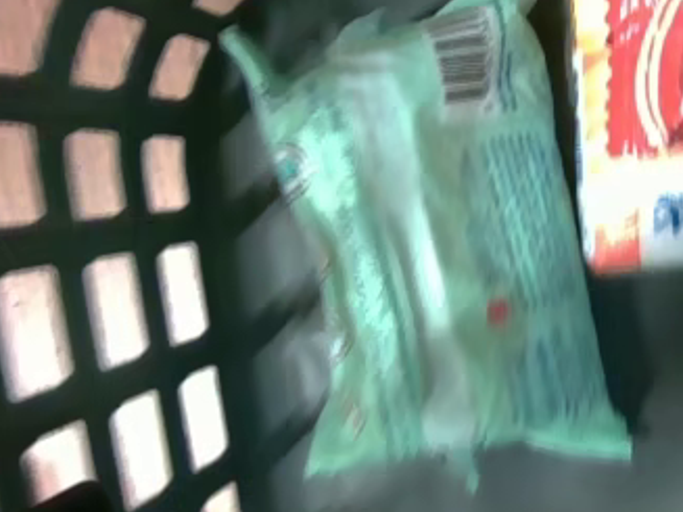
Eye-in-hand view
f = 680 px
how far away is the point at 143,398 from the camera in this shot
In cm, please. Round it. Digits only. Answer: 17
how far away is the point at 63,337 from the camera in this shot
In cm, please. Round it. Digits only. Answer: 16
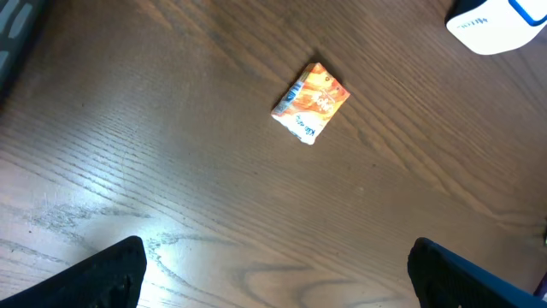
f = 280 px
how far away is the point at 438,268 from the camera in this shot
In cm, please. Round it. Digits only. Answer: 8
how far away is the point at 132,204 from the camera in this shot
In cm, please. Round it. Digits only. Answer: 29
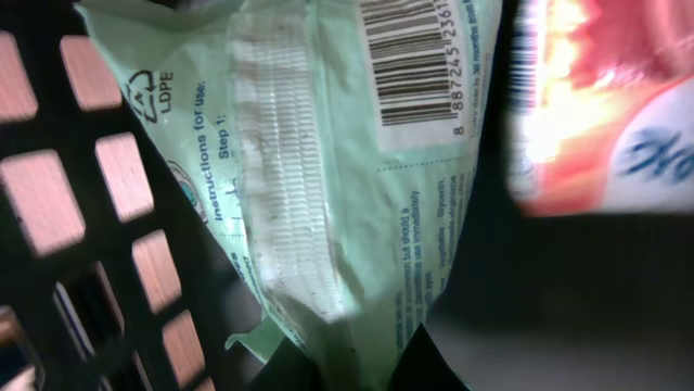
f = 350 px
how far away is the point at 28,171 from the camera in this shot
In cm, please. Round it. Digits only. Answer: 9
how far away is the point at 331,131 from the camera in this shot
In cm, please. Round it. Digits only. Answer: 6
